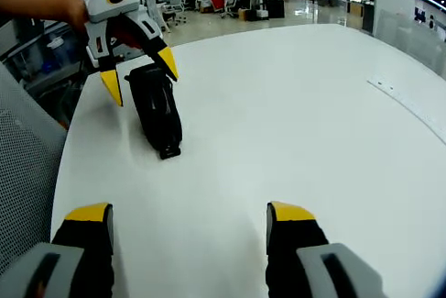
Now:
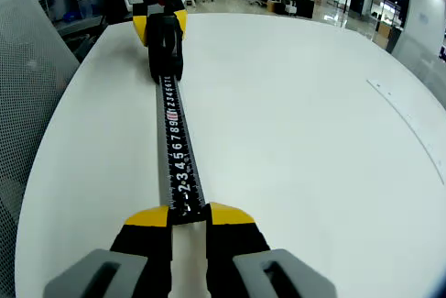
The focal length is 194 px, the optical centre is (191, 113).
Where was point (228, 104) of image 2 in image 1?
[240, 155]
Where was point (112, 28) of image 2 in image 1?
[92, 79]
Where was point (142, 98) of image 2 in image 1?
[144, 168]
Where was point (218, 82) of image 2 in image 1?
[222, 129]
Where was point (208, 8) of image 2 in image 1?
[182, 31]
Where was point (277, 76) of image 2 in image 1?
[281, 105]
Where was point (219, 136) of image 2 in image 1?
[240, 198]
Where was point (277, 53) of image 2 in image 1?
[272, 75]
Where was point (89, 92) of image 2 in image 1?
[83, 166]
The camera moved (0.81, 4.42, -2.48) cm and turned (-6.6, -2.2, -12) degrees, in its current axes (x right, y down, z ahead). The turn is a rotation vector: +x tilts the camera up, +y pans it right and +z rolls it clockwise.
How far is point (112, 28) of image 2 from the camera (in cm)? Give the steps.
Same point in image 1: (92, 79)
Lens distortion: too large to triangulate
Depth: about 49.9 cm
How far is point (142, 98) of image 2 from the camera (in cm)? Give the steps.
Same point in image 1: (144, 168)
Lens distortion: small
Without the rotation = (144, 168) rotated by (6.6, 2.2, 12) degrees = (145, 135)
Disparity in y = 135 - 98 = 37 px
Pixels from centre = 135 - 113 = 22 px
Depth = (focal length * move down - pixels from centre * move ahead) / disparity = (194 * 4.42 - 22 * (-2.48)) / 37 = (857.48 - (-54.56)) / 37 = 912.04 / 37 = 24.6 cm
